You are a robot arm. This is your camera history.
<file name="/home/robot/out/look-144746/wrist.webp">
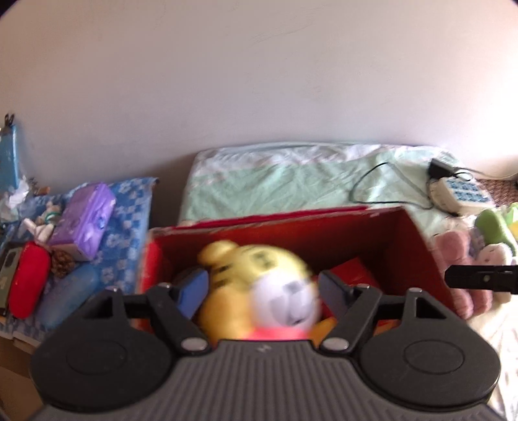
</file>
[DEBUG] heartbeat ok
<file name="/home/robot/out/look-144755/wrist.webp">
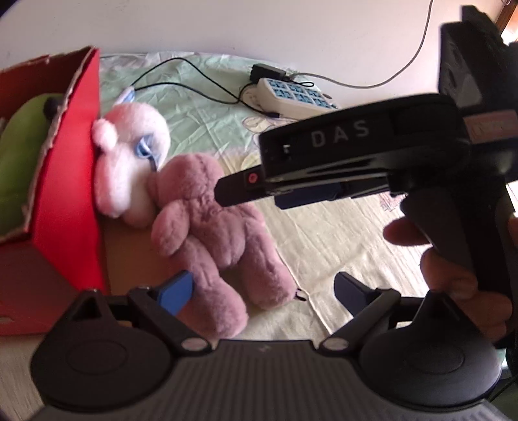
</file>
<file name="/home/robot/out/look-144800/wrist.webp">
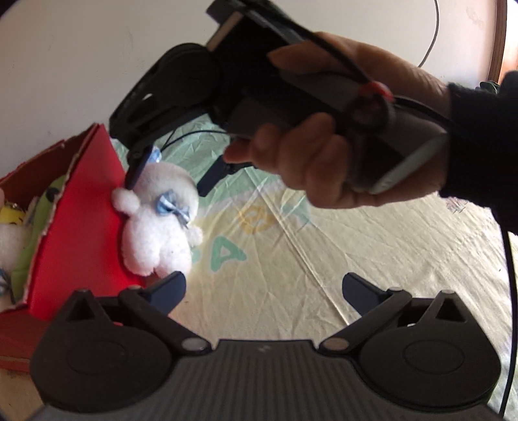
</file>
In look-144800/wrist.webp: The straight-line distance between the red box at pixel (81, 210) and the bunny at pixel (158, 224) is 7.7 cm.
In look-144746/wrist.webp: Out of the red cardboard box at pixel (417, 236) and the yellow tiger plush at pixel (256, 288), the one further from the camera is the red cardboard box.
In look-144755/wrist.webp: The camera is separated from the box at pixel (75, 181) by 10.0 cm.
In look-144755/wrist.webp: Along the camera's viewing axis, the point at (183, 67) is 38.9 cm out.
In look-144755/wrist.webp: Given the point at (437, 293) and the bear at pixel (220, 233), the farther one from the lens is the bear at pixel (220, 233).
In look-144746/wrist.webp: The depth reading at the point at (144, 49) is 36.0 cm.
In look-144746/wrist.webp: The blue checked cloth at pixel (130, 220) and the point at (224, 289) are 33.3 cm apart.
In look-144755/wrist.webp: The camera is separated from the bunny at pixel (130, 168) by 16.9 cm.
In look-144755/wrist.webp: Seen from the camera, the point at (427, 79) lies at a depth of 77.3 cm.
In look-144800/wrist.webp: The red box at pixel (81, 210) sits 12.5 cm from the camera.
